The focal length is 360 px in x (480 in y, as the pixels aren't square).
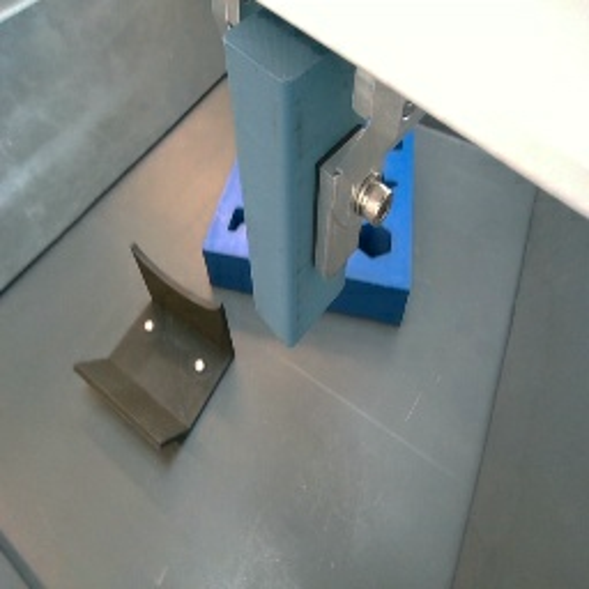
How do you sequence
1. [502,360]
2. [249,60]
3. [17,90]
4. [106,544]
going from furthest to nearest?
[17,90] > [502,360] > [106,544] > [249,60]

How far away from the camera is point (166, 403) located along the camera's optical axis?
0.36 meters

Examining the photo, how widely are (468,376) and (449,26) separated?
360 millimetres

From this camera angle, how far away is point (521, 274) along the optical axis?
42.9 cm

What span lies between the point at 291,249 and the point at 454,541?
0.28 m

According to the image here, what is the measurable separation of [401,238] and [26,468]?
423 mm

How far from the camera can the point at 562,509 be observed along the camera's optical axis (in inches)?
10.12

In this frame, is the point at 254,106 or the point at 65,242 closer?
the point at 254,106

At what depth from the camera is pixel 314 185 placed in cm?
11.8

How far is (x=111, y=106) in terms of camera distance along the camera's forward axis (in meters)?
0.55

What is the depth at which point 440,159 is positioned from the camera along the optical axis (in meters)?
0.53

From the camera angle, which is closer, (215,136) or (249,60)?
(249,60)

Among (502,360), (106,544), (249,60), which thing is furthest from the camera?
(502,360)

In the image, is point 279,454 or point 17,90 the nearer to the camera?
point 279,454

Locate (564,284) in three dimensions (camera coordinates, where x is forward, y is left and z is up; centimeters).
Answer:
(36.8, -28.7, 0.8)

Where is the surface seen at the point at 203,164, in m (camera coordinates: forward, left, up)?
(0.553, 0.130, 0.151)

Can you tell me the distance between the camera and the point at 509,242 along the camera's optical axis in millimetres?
454

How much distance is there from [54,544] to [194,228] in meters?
0.30

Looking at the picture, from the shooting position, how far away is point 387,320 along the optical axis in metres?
0.40

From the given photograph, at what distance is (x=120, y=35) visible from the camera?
56.5 centimetres

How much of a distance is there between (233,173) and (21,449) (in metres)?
0.32

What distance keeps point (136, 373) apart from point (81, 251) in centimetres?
18.5

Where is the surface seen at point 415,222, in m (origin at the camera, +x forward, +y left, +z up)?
(0.477, -0.170, 0.072)
